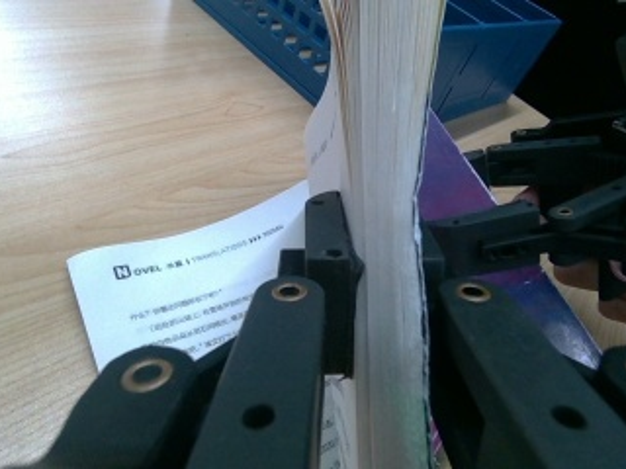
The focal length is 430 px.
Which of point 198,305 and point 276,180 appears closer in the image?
point 198,305

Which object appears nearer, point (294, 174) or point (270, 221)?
point (270, 221)

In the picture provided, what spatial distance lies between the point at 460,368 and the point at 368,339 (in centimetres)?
1.9

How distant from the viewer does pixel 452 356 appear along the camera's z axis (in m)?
0.07

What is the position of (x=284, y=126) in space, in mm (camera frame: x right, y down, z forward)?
(-19, -75, 295)

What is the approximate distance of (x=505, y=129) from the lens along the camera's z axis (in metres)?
0.40

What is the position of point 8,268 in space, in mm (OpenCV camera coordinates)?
(-119, 13, 170)

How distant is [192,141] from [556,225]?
19.8 cm

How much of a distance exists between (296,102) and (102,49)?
0.14 metres

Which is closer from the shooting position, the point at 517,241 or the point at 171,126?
the point at 517,241

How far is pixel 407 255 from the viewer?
80 mm

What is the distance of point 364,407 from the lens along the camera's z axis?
0.267 ft

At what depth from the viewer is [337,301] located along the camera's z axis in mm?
83

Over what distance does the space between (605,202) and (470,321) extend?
0.11 m

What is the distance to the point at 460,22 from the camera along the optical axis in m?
0.40

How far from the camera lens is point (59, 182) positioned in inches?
8.09

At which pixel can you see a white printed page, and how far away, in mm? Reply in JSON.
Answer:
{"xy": [198, 284], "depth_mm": 189}

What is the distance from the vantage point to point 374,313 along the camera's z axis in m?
0.08

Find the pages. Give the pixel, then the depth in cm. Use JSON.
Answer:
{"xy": [386, 233], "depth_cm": 8.2}
